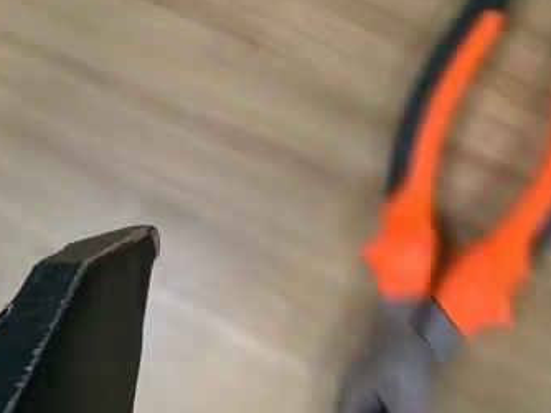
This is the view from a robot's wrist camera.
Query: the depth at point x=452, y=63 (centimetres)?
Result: It's roughly 18.7cm from the lens.
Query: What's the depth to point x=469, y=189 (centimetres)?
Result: I'd estimate 18.5cm.
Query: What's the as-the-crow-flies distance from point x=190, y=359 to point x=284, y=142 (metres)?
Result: I'd say 0.069m.
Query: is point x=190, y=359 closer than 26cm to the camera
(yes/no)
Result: yes
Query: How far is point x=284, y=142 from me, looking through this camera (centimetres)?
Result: Looks like 19.6cm.
